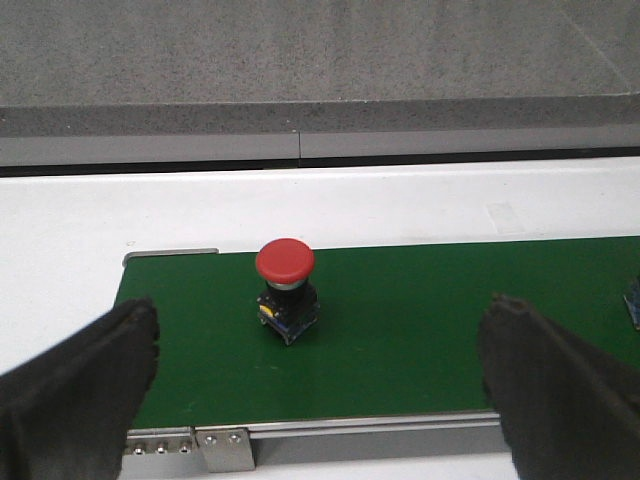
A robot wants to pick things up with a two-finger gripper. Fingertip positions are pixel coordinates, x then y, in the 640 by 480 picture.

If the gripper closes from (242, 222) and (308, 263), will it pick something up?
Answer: No

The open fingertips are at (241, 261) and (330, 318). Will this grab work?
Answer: Yes

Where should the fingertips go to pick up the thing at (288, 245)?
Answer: [[245, 258], [329, 318]]

